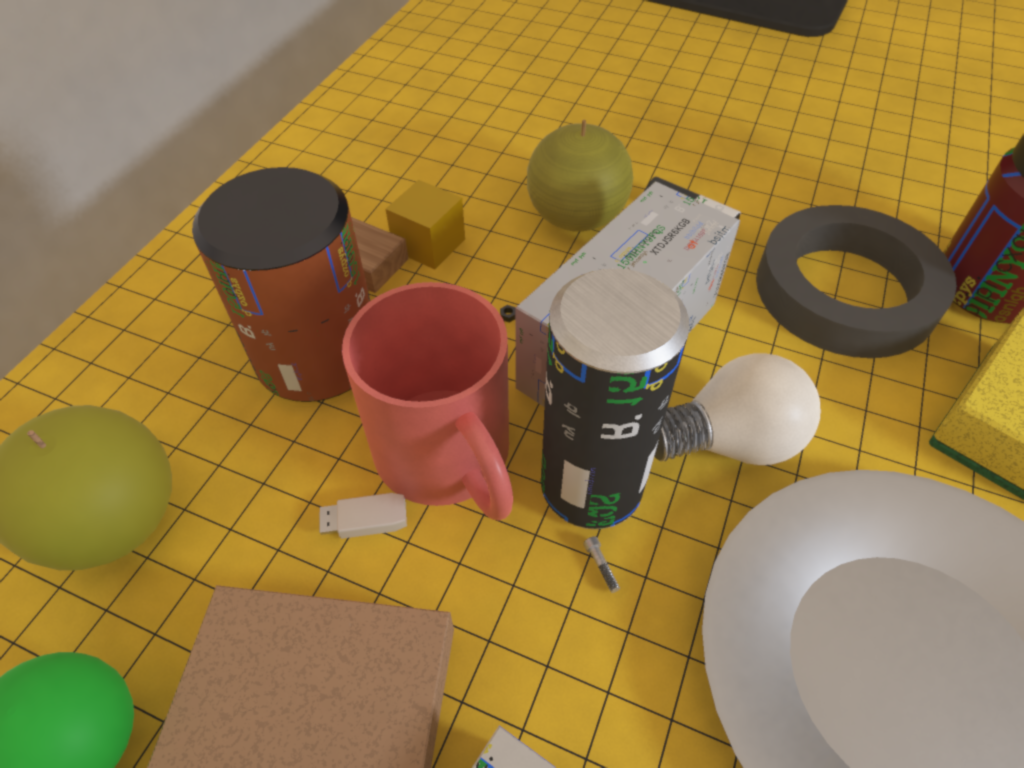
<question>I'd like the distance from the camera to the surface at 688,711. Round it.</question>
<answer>31 cm or so.</answer>
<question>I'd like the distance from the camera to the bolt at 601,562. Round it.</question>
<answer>35 cm or so.</answer>
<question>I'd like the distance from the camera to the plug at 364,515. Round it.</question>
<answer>36 cm or so.</answer>
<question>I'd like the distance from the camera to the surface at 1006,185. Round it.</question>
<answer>40 cm or so.</answer>
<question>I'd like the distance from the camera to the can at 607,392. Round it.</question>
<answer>27 cm or so.</answer>
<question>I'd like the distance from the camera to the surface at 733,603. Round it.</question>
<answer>33 cm or so.</answer>
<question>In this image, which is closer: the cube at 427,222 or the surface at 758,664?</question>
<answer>Pretty sure it's the surface at 758,664.</answer>
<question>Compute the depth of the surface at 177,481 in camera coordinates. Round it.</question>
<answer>38 cm or so.</answer>
